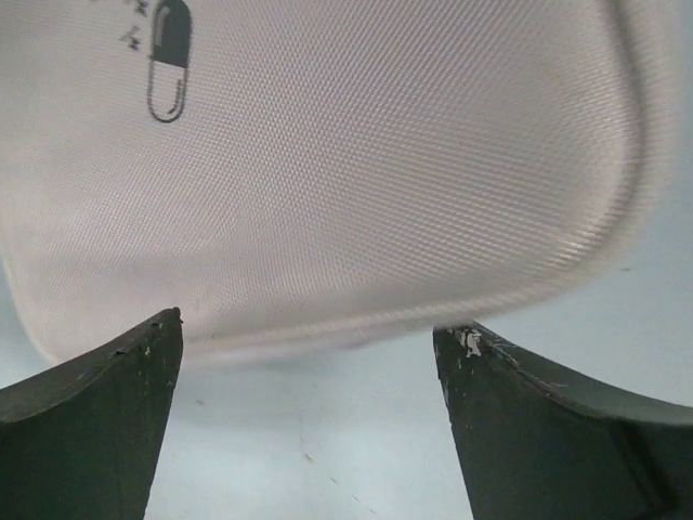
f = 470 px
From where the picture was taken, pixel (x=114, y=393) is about 94 millimetres away.
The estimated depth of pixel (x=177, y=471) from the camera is 320 millimetres.
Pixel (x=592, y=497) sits 69 millimetres from the camera.
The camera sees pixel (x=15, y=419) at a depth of 63 millimetres.
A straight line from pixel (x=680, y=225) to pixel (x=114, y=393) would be 196 millimetres long.
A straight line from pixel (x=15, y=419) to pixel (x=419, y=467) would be 216 millimetres long.
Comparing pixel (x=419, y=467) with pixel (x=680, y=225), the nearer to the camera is pixel (x=680, y=225).
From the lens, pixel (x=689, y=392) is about 190 millimetres away.
